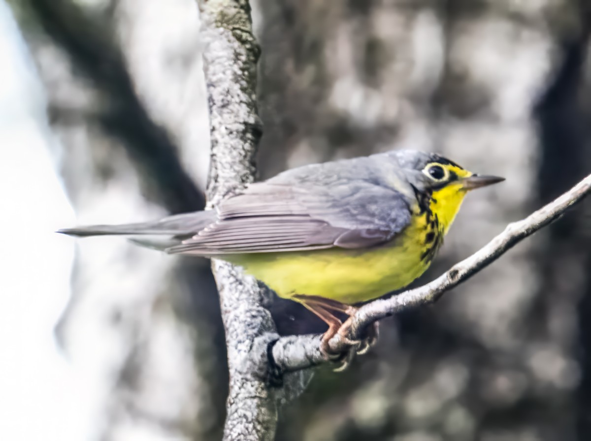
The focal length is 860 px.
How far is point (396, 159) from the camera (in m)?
0.25
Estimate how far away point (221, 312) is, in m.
0.26
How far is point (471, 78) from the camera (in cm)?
26.5
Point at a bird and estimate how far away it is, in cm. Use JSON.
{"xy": [324, 228], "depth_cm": 24.0}
